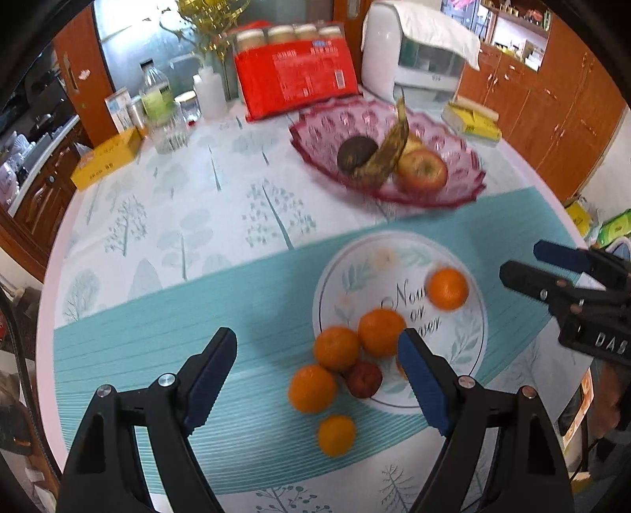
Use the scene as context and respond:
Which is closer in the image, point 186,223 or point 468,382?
point 468,382

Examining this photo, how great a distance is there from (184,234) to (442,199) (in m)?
0.330

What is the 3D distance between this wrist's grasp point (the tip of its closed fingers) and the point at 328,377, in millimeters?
73

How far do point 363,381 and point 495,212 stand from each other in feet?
1.160

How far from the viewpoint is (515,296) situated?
244 millimetres

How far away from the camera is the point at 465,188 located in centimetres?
26.1

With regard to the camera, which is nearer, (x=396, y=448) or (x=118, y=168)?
(x=396, y=448)

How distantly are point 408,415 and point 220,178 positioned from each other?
1.280ft

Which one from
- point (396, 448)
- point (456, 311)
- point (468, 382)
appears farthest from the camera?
point (456, 311)

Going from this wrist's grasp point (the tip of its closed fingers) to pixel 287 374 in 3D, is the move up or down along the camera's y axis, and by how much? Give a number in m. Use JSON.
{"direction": "down", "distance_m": 0.063}

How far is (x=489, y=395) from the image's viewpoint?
6.0cm

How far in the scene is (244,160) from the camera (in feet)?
1.164

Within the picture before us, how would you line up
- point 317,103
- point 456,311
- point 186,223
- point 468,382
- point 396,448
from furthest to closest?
point 317,103 → point 186,223 → point 456,311 → point 396,448 → point 468,382

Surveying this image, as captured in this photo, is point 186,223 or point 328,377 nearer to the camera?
point 328,377

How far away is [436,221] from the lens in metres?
0.300

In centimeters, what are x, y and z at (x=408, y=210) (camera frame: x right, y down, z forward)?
(12.8, -7.8, 30.6)

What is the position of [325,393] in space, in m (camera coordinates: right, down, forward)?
(0.009, 0.098, 0.170)

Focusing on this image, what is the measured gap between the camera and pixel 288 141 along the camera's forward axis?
38.2 cm

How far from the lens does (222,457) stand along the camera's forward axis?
6.36 inches

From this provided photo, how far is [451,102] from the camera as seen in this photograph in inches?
16.17

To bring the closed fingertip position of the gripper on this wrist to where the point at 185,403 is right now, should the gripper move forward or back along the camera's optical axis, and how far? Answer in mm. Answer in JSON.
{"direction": "back", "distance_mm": 68}

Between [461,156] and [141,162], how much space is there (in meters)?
0.597

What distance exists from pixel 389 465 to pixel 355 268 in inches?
8.24

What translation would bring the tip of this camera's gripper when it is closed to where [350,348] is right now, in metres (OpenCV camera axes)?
(0.030, 0.031, 0.060)

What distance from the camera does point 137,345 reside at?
0.209 metres

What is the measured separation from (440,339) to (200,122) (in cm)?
60.9

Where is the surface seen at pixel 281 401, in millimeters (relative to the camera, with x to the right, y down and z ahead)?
(-29, 120, 194)
